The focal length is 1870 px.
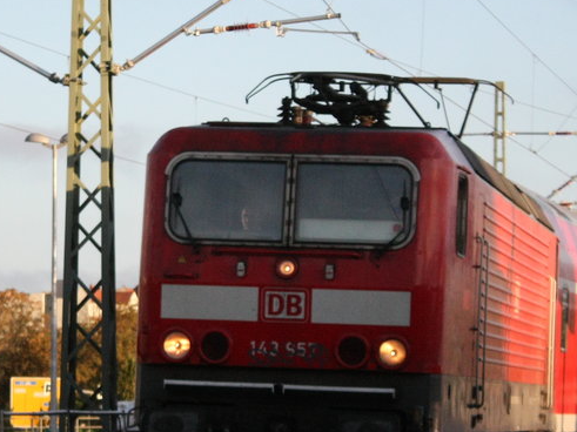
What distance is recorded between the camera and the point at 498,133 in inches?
1589

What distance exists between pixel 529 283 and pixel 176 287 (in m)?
7.61

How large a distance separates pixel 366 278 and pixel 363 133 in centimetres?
136

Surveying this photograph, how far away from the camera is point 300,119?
17898 millimetres

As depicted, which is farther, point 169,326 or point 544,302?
point 544,302

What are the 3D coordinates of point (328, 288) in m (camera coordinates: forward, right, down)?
(16.08, 0.34, 0.62)

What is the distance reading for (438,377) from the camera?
16.2 metres

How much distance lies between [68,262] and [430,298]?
4.05m

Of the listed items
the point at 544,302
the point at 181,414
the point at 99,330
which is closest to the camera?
the point at 181,414

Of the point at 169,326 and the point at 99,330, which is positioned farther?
the point at 99,330

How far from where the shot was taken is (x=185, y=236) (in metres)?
16.4

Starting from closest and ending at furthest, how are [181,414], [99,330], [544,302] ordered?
[181,414] < [99,330] < [544,302]

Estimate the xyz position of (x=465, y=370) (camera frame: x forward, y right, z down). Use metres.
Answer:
(17.75, 1.67, 1.46)

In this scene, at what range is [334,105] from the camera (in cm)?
1868

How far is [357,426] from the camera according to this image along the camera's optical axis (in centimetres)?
1576

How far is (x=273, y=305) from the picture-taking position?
52.7 feet

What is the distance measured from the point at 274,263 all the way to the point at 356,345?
1007 millimetres

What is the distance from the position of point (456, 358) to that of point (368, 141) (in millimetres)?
2175

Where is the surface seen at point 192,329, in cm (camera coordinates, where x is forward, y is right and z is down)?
(1615, -83, 98)

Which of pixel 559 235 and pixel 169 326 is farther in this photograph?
pixel 559 235

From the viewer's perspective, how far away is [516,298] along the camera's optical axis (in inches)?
845

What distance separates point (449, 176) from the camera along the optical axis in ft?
54.3

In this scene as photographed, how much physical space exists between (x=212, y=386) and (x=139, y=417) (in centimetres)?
75
